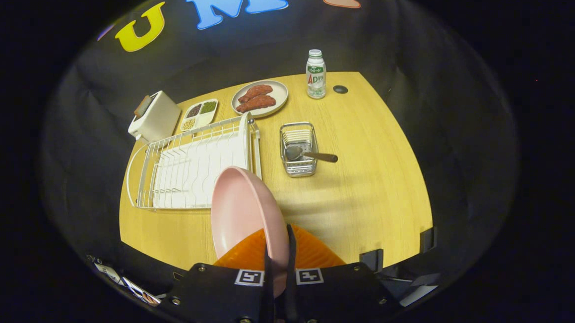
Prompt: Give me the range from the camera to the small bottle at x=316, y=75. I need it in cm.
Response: 39.5 centimeters.

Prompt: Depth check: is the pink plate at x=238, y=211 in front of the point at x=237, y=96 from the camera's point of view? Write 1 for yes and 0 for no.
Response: 1

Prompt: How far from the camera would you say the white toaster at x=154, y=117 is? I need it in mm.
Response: 409 millimeters.

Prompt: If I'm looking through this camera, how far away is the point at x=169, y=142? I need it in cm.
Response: 50.3 centimeters.

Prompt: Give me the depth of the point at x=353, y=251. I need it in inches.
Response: 10.8 inches.

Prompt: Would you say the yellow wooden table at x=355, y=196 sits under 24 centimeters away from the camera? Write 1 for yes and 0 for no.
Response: 0

